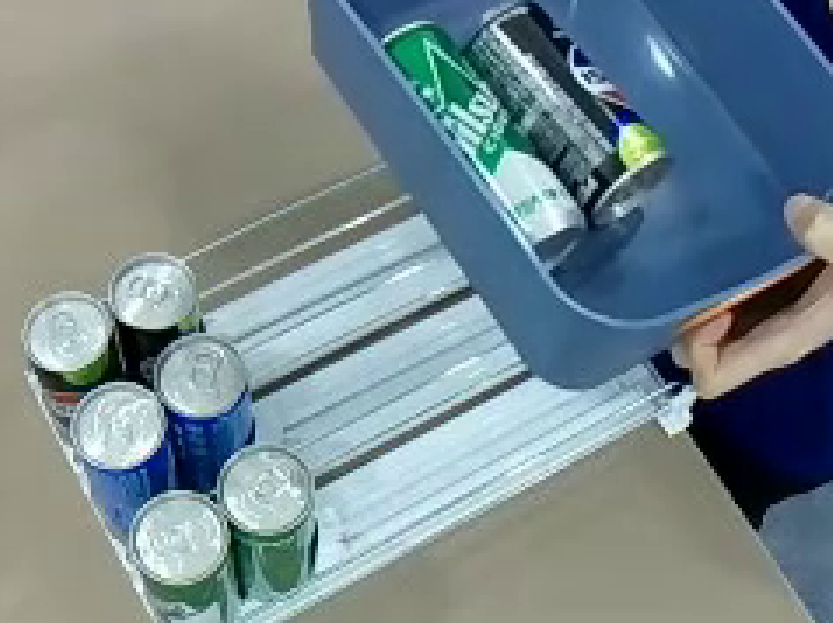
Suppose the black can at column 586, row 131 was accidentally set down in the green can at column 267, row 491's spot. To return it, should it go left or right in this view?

right

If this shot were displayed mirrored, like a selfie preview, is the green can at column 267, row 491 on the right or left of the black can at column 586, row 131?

right

